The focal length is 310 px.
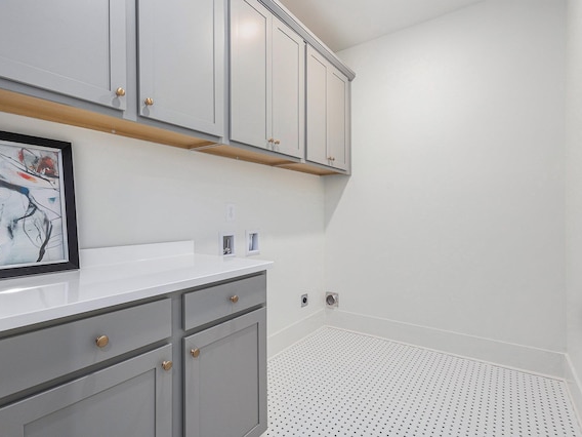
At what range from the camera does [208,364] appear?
120cm

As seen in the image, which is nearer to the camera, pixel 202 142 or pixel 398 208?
pixel 202 142

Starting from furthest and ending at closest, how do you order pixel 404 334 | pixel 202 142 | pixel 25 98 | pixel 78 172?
pixel 404 334 → pixel 202 142 → pixel 78 172 → pixel 25 98

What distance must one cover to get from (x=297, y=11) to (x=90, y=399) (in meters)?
2.64

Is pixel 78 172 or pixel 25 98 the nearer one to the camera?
pixel 25 98

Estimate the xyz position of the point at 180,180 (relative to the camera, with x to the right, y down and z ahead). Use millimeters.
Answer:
(-603, -212, 1741)

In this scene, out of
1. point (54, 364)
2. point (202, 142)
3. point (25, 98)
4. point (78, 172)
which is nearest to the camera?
point (54, 364)

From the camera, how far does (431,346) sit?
96.9 inches

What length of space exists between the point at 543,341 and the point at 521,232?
75 centimetres

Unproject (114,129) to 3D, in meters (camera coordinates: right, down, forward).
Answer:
(-0.78, -0.39, 1.42)

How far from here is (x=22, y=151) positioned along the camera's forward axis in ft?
3.95

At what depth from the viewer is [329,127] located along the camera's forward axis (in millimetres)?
2494

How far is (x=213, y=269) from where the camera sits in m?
1.32

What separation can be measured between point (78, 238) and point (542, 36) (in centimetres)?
297

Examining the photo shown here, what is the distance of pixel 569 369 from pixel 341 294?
166cm

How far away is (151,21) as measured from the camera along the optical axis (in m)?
1.25

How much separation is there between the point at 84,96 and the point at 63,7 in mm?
270

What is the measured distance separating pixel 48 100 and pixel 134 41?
0.39m

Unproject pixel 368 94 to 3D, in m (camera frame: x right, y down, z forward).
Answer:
(0.70, -1.11, 2.76)

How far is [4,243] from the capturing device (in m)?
1.14

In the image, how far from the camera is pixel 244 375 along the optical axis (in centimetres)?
135

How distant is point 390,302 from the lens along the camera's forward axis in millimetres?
2665
